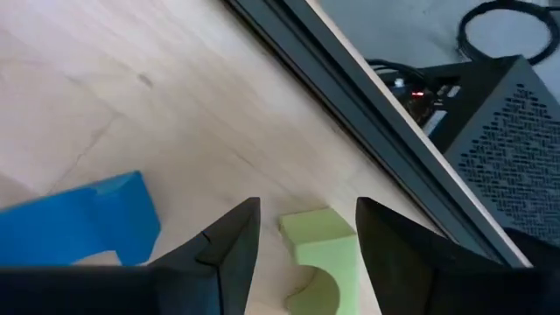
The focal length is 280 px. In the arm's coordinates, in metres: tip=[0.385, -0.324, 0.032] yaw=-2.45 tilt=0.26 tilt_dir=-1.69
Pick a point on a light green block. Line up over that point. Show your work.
Light green block: at (319, 235)
Going straight down, the gripper lands at: (290, 184)
Error right in the image ≈ 0.009 m
Error up in the image ≈ -0.018 m
Image right, in the arm's axes = (cos(yaw), sin(yaw)) = (cos(-2.45), sin(-2.45)) = (-0.770, -0.638)
Image up, in the arm's axes = (-sin(yaw), cos(yaw)) = (0.638, -0.770)
Move = error right × image right + error up × image up = 0.009 × (-0.770, -0.638) + (-0.018) × (0.638, -0.770) = (-0.018, 0.008) m
Target = tip + move = (0.385, -0.324) + (-0.018, 0.008) = (0.367, -0.316) m
Distance to move = √((-0.018)² + 0.008²) = 0.01970 m
Lined up already (within 0.02 m)? 0.01970 < 0.02, so yes
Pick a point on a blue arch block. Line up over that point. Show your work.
Blue arch block: at (86, 221)
Going straight down, the gripper lands at: (290, 184)
Error right in the image ≈ -0.089 m
Error up in the image ≈ -0.008 m
Image right, in the arm's axes = (cos(yaw), sin(yaw)) = (cos(-2.45), sin(-2.45)) = (-0.770, -0.638)
Image up, in the arm's axes = (-sin(yaw), cos(yaw)) = (0.638, -0.770)
Move = error right × image right + error up × image up = -0.089 × (-0.770, -0.638) + (-0.008) × (0.638, -0.770) = (0.063, 0.063) m
Target = tip + move = (0.385, -0.324) + (0.063, 0.063) = (0.448, -0.261) m
Distance to move = √(0.063² + 0.063²) = 0.089 m
Lined up already (within 0.02 m)? 0.089 ≥ 0.02, so no
